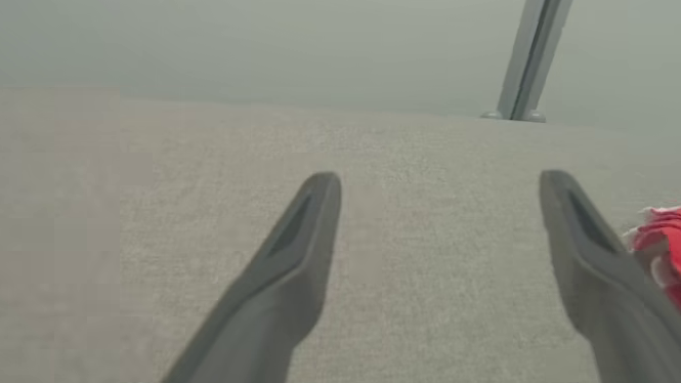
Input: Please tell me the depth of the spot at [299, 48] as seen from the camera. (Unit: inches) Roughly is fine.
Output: 25
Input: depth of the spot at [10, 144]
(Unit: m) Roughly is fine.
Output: 0.33
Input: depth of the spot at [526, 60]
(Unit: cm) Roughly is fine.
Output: 67
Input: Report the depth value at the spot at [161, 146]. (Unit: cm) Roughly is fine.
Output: 34
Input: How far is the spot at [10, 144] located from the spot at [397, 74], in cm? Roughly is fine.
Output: 45
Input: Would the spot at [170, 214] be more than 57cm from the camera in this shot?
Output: No
